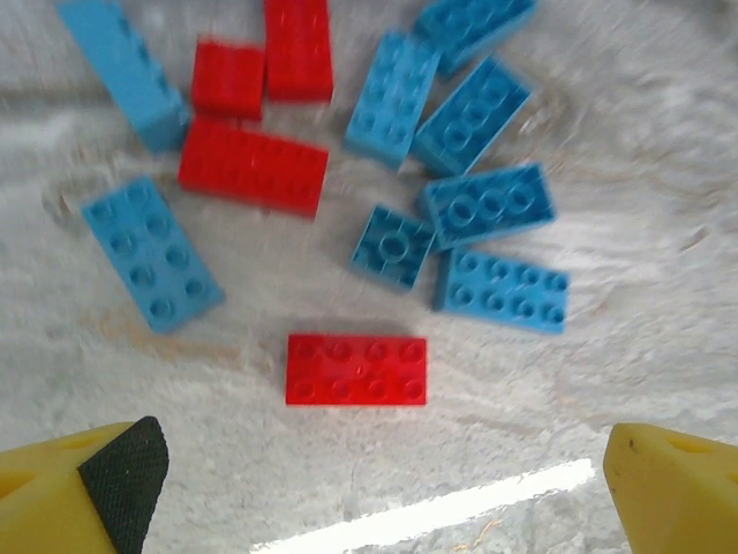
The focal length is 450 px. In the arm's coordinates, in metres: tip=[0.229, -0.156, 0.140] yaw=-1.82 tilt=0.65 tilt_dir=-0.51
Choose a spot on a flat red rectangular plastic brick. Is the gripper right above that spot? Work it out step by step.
Flat red rectangular plastic brick: at (356, 369)
Where the gripper would land: (333, 402)
Error right in the image ≈ 0.010 m
Error up in the image ≈ 0.014 m
Image right, in the arm's axes = (cos(yaw), sin(yaw)) = (cos(-1.82), sin(-1.82)) = (-0.247, -0.969)
Image up, in the arm's axes = (-sin(yaw), cos(yaw)) = (0.969, -0.247)
Move = error right × image right + error up × image up = 0.010 × (-0.247, -0.969) + 0.014 × (0.969, -0.247) = (0.011, -0.013) m
Goal = tip + move = (0.229, -0.156) + (0.011, -0.013) = (0.240, -0.169) m
Length of the move = √(0.011² + (-0.013)²) = 0.017 m
Lined up (within 0.02 m)? 0.017 < 0.02, so yes
